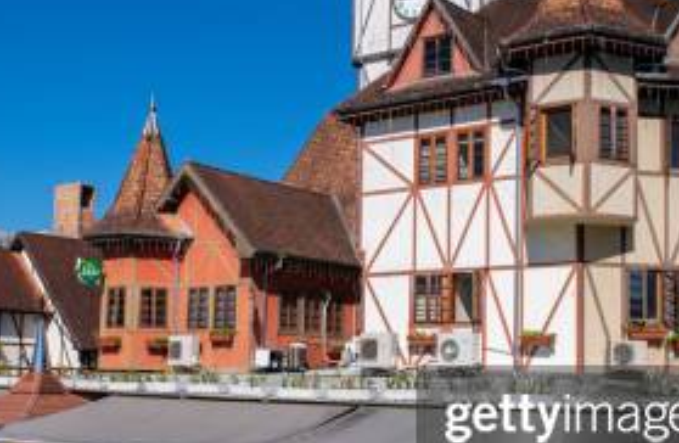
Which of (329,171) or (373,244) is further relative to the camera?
(329,171)

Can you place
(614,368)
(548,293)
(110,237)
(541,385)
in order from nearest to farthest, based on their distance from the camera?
(541,385), (614,368), (548,293), (110,237)

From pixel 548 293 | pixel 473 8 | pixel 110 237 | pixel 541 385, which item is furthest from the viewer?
pixel 473 8

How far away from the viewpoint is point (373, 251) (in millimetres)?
26049

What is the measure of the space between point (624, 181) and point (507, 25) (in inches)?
268

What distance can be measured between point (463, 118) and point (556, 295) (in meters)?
4.91

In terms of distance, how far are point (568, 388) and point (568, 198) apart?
7075 mm

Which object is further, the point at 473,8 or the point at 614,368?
the point at 473,8

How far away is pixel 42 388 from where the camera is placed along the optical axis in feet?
67.1

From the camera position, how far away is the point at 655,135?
76.1 ft

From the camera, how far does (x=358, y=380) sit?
57.4 feet

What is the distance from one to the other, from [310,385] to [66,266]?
2758cm

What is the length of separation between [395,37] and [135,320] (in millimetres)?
13386

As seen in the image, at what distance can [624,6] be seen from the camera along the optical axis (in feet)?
77.0

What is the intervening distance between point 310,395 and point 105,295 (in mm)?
12250

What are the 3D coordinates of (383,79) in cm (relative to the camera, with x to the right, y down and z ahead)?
(109, -360, 2704)

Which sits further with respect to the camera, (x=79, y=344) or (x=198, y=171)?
(x=79, y=344)

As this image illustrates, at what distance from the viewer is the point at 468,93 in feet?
80.9

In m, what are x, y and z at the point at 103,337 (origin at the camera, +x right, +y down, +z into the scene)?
(-6.46, 3.16, 28.39)

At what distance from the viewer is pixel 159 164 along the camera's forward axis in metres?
29.9

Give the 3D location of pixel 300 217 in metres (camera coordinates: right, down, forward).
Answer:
(-1.05, -0.09, 28.20)

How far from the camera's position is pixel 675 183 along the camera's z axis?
23094mm

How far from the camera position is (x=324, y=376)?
1819 centimetres
